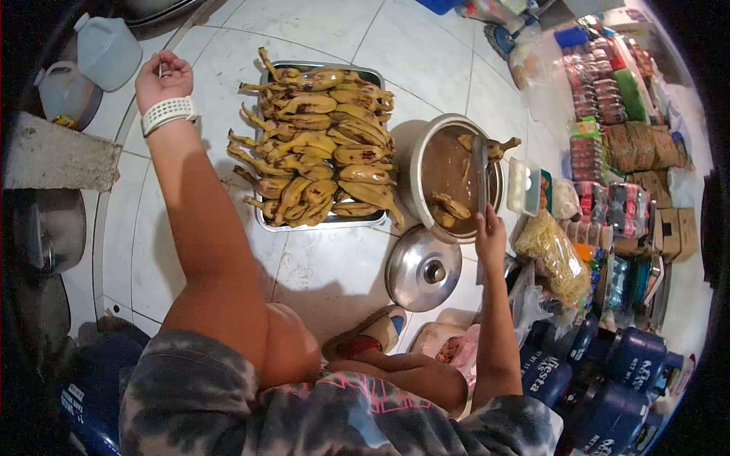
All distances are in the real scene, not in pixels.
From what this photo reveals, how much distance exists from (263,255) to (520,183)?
84.9 cm

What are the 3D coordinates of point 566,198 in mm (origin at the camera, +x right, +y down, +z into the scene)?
(988, -149, 810)

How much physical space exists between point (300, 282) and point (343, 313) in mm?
135

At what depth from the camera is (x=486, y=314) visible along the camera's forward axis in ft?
1.023

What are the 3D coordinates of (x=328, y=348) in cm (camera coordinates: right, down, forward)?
(-8.8, 31.1, 55.3)

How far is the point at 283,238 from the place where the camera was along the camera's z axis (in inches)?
19.73

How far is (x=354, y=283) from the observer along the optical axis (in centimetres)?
56.8

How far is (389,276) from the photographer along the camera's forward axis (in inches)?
23.92

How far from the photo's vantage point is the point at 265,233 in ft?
1.594

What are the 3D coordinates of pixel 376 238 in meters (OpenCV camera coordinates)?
(0.034, 0.024, 0.582)

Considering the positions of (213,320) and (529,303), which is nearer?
(213,320)

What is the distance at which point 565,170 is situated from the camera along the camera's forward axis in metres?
0.911

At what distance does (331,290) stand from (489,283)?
36.1cm

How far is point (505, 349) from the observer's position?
0.256m

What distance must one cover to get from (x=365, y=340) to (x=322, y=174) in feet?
1.346

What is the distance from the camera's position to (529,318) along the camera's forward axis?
0.755 metres

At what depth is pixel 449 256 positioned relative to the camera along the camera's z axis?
662mm

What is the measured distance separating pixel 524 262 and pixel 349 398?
2.982 feet

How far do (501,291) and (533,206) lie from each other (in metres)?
0.685
